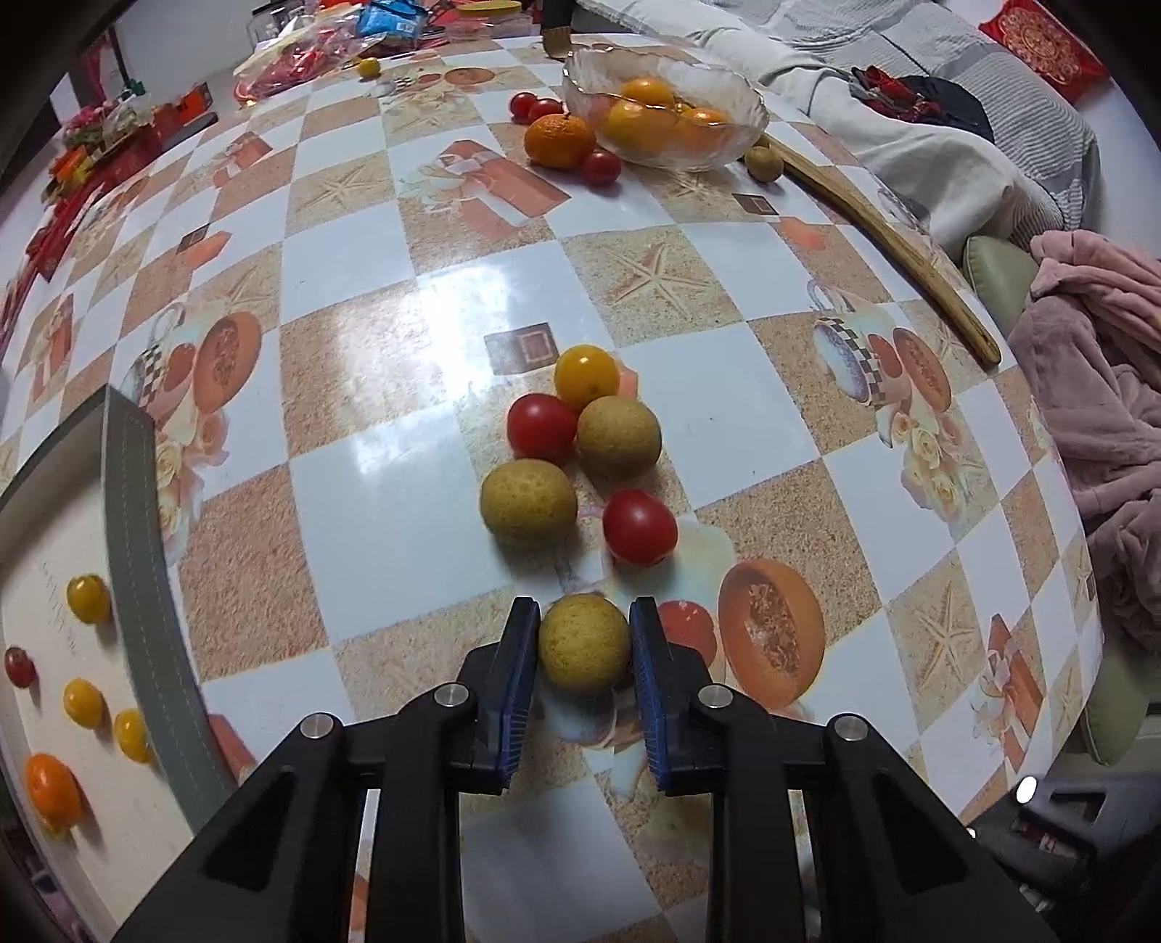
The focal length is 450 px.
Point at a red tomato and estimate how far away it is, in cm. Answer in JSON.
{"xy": [640, 526], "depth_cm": 12.4}
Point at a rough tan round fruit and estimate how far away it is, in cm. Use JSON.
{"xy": [584, 642], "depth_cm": 10.6}
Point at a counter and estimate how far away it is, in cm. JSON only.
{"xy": [377, 508], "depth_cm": 13.4}
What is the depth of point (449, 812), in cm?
5.4
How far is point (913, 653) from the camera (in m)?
0.141
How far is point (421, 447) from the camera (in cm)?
14.2
